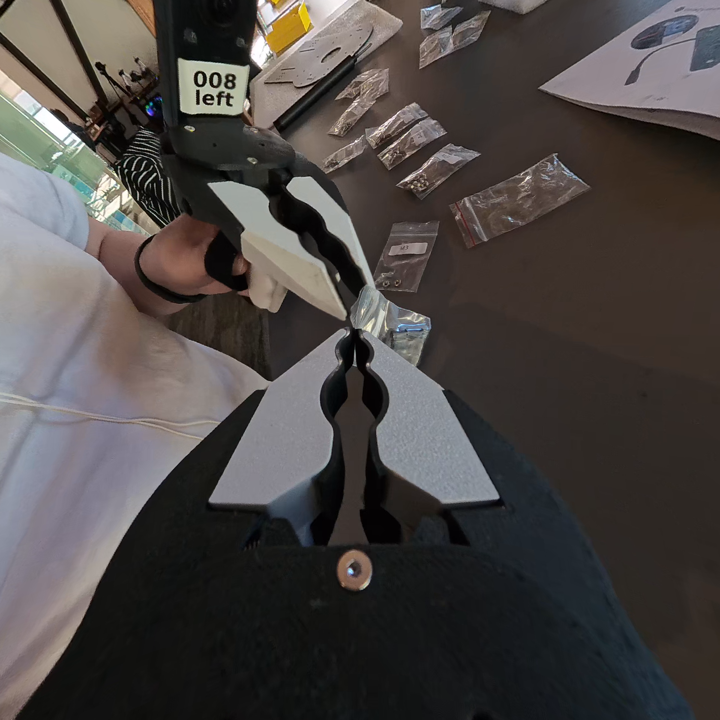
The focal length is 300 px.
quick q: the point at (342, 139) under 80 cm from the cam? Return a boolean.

True

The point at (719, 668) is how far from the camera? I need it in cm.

That's 9.1 cm.

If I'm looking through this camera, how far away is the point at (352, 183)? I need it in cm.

About 31.3 cm.

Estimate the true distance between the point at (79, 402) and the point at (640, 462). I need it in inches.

Straight line: 12.0 in.

